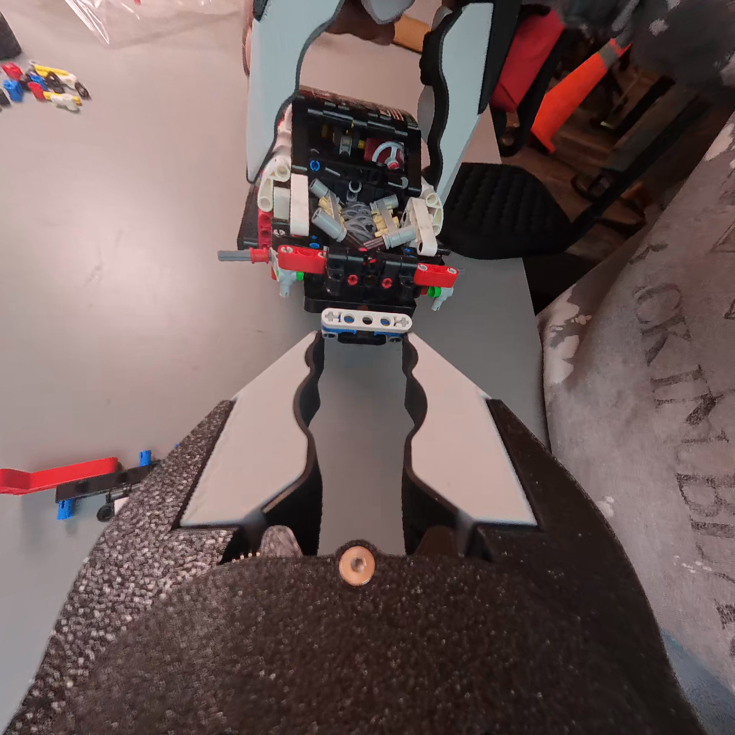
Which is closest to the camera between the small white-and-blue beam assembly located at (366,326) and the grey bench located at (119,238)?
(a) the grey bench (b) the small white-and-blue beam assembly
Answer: (b) the small white-and-blue beam assembly
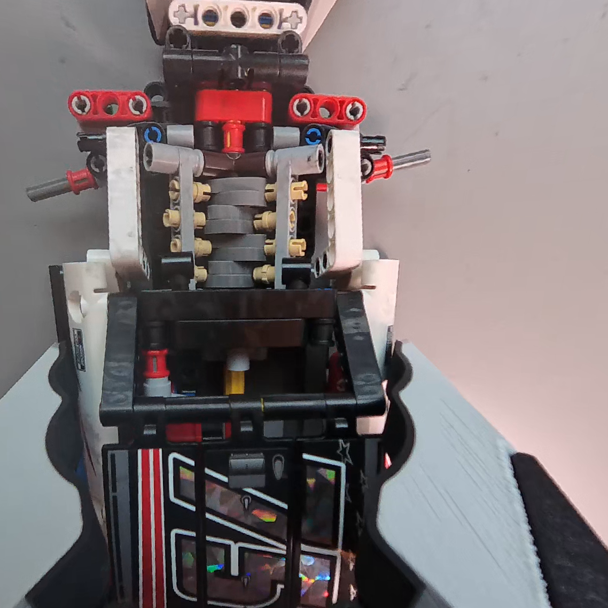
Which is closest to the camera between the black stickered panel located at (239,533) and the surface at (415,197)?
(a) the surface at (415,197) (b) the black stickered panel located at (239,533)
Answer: (b) the black stickered panel located at (239,533)
